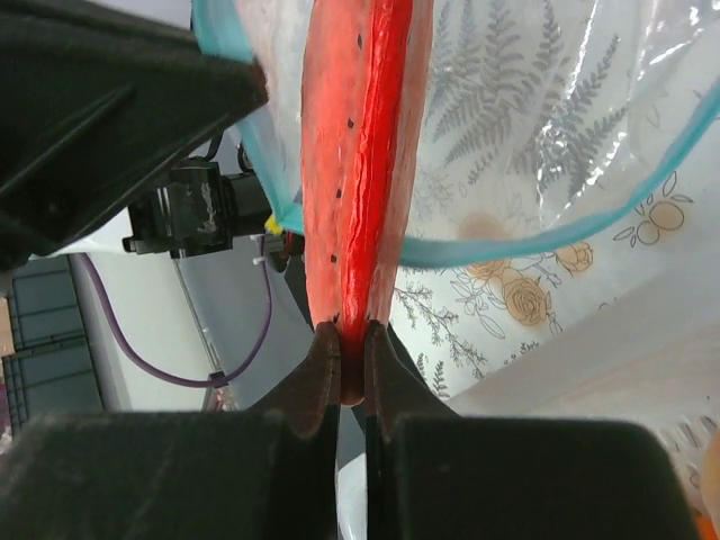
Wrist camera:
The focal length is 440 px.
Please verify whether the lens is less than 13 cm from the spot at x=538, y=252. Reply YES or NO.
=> NO
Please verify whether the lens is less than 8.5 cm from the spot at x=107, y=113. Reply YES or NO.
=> NO
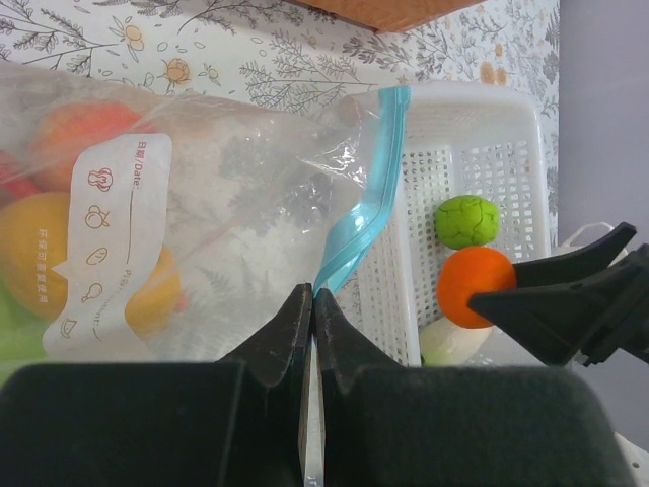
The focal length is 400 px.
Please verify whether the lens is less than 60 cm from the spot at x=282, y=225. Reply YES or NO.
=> YES
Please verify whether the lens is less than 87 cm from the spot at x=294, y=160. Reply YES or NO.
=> YES
